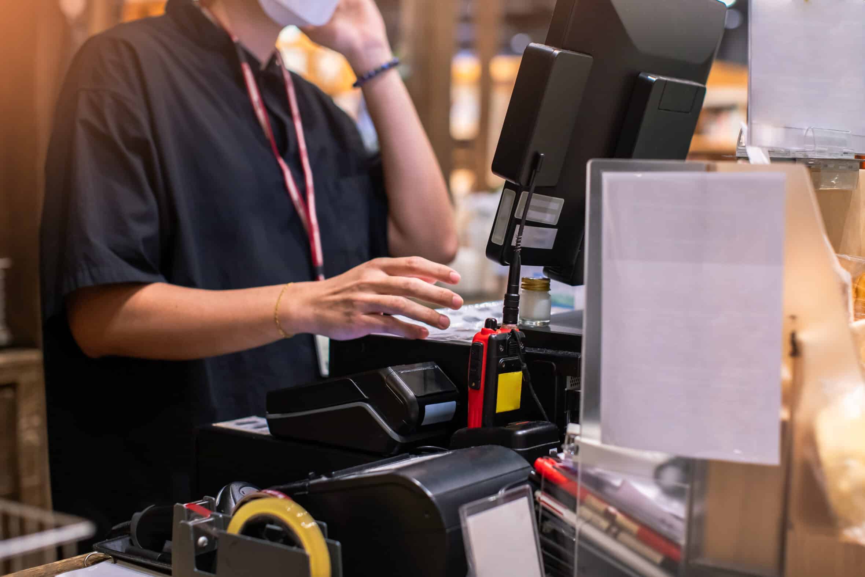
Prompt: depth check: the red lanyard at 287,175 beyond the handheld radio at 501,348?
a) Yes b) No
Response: a)

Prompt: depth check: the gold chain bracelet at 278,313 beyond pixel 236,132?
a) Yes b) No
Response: b)

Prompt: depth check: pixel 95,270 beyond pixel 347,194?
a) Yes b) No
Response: b)

